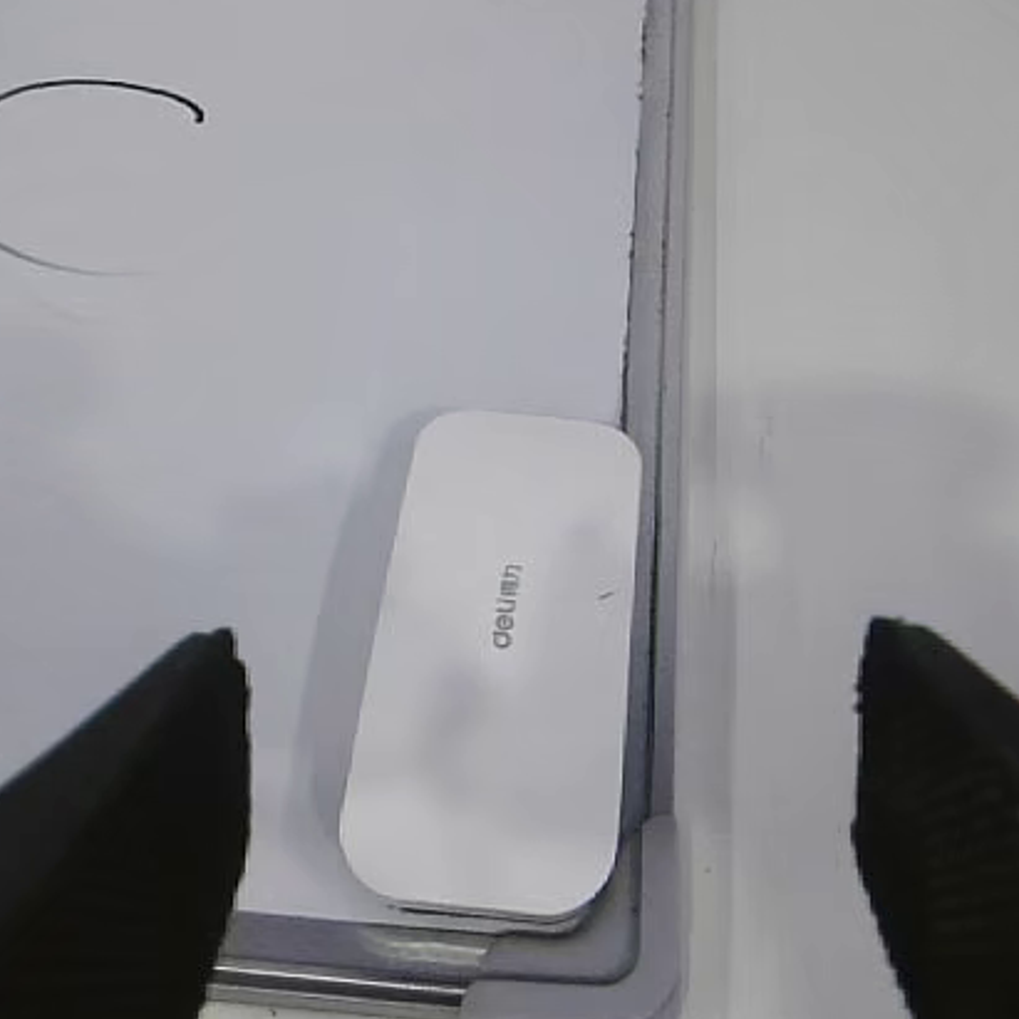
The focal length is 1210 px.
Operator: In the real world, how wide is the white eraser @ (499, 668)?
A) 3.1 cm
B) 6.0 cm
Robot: B
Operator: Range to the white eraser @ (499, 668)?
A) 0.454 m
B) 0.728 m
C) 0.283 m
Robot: C
